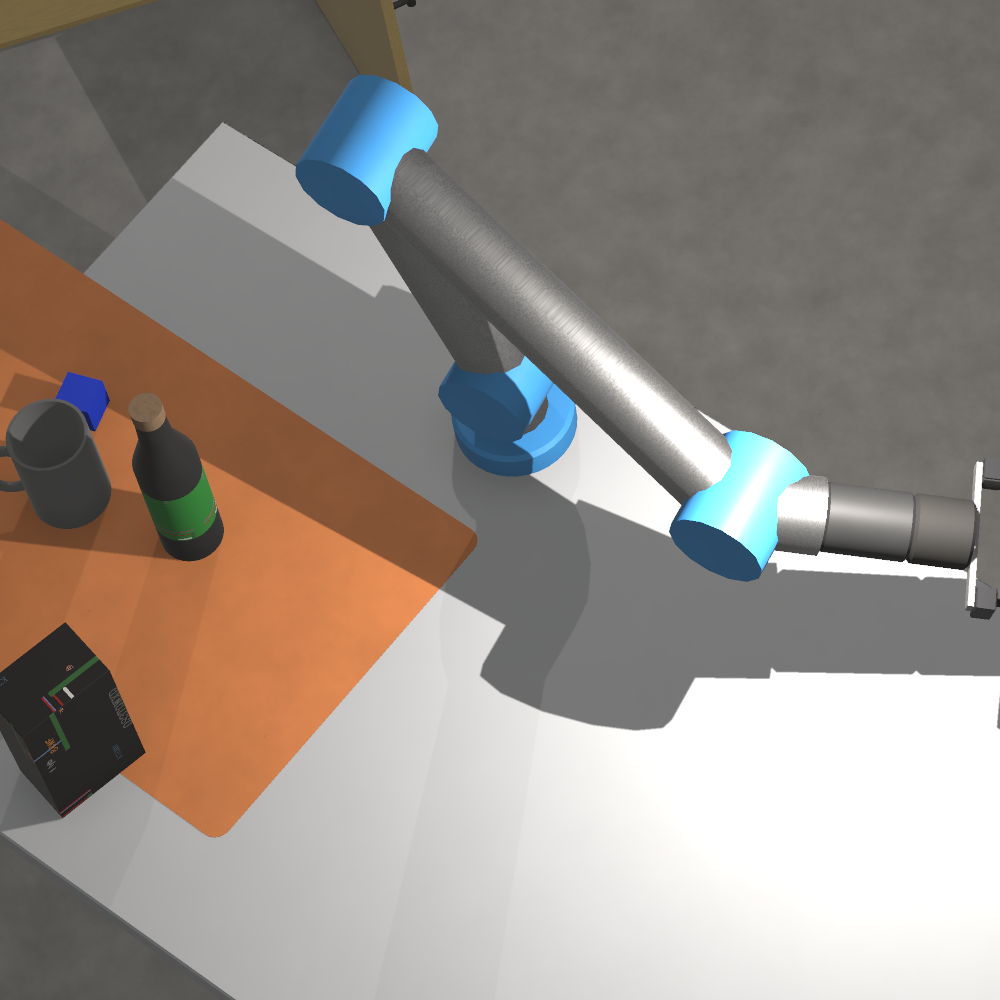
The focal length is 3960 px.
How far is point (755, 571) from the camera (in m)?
3.346
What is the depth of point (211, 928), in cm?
348.3
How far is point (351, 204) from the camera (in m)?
3.372
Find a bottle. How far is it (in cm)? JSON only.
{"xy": [173, 483], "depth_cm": 354.3}
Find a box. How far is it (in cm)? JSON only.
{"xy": [65, 720], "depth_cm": 343.5}
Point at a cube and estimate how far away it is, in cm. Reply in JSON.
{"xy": [85, 397], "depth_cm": 372.3}
